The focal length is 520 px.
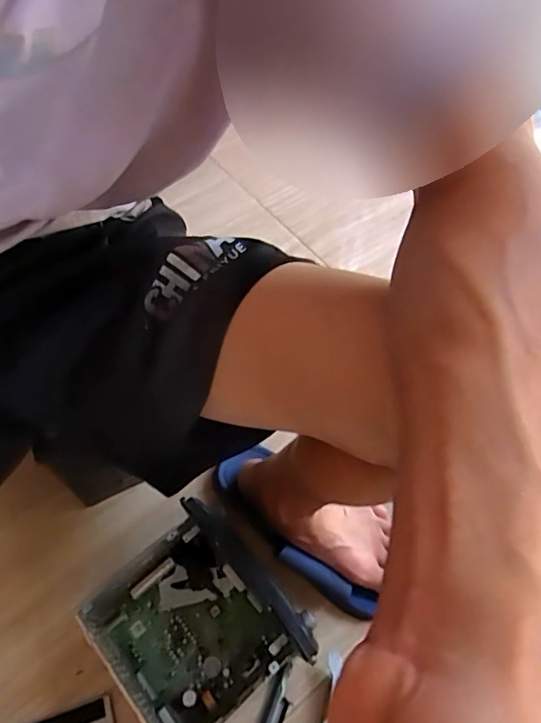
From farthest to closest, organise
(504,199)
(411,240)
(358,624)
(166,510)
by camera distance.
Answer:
(166,510) → (358,624) → (411,240) → (504,199)

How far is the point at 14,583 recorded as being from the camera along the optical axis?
641mm

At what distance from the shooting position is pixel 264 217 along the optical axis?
3.204 feet

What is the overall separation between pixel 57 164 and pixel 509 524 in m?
0.310

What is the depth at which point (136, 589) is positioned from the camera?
2.000 ft

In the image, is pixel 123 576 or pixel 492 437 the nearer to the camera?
pixel 492 437

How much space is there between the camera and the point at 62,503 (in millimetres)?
689

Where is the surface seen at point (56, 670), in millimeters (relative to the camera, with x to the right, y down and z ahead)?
(-250, 360, 604)

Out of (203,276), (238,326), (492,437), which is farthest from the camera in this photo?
(203,276)

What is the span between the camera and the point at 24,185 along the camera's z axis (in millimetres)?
333

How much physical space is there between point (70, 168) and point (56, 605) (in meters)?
0.540

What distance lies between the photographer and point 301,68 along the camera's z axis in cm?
39.0

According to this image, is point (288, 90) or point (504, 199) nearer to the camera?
point (504, 199)

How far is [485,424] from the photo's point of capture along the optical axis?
19.8 centimetres

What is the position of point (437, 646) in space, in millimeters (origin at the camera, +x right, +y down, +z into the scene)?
(49, 84, 156)

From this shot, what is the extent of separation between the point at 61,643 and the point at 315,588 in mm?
313

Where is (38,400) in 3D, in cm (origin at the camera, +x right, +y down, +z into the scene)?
(-19.3, 3.2, 42.9)

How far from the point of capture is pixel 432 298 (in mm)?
236

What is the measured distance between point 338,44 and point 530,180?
0.205m

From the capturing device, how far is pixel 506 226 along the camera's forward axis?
0.238m

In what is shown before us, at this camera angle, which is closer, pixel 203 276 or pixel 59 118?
pixel 59 118

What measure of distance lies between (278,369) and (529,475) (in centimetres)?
19.2

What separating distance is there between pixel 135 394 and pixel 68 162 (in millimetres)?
193
